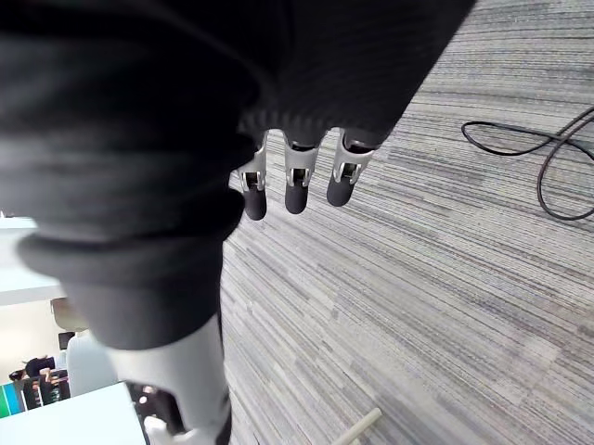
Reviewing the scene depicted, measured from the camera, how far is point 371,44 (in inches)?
2.39

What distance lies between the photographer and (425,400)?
0.713 meters

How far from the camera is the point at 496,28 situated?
497 millimetres

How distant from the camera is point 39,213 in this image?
0.047 metres

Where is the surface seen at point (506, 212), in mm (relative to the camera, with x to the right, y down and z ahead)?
(411, -38, 528)

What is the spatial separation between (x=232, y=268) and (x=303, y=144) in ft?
4.876

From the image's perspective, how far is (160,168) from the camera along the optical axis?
1.86 inches

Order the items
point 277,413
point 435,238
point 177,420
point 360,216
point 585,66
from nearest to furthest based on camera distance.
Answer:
point 177,420
point 585,66
point 435,238
point 360,216
point 277,413

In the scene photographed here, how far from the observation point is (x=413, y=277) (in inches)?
27.38

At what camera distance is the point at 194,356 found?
66 millimetres

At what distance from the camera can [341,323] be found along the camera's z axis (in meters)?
0.920

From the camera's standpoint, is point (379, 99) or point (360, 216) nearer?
point (379, 99)

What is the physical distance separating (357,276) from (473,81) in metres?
0.538

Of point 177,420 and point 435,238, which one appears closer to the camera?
point 177,420

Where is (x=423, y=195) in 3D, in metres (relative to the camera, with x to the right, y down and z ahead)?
(0.312, -0.087, 0.647)

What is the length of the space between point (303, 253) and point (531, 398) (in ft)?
2.259

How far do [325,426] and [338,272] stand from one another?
24.96 inches

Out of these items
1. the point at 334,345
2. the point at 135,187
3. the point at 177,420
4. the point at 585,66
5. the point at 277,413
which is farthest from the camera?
the point at 277,413

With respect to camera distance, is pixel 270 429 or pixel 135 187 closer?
pixel 135 187

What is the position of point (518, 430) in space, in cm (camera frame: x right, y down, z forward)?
(46.3, 39.9, 55.3)

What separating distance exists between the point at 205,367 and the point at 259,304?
1.317 meters

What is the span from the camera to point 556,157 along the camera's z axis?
46.2 centimetres

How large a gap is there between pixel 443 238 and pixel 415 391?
0.417 metres
